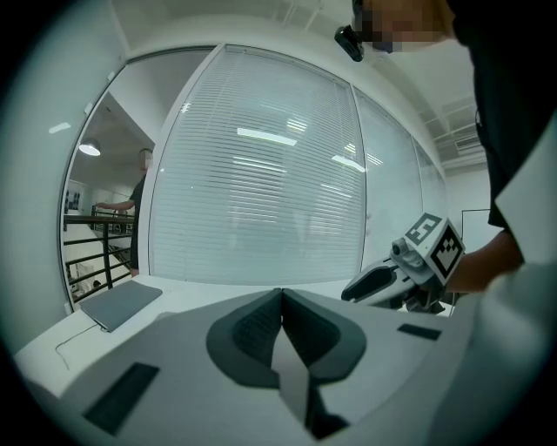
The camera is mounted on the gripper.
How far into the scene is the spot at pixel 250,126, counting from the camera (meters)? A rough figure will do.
0.51 m
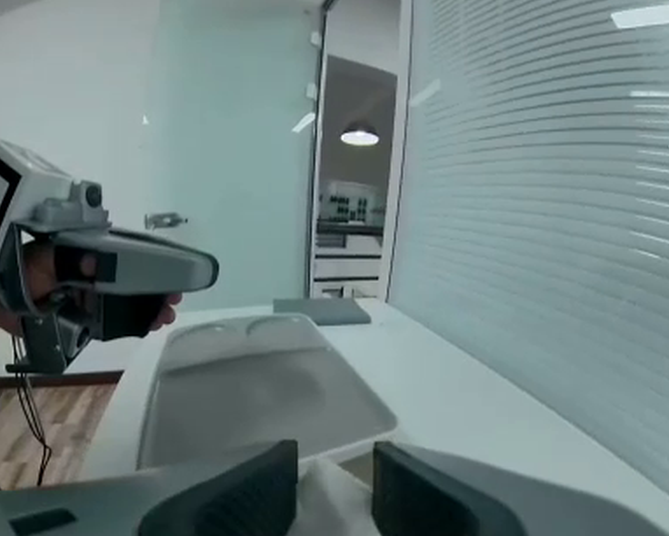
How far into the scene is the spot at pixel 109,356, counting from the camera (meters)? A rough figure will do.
1.19 m
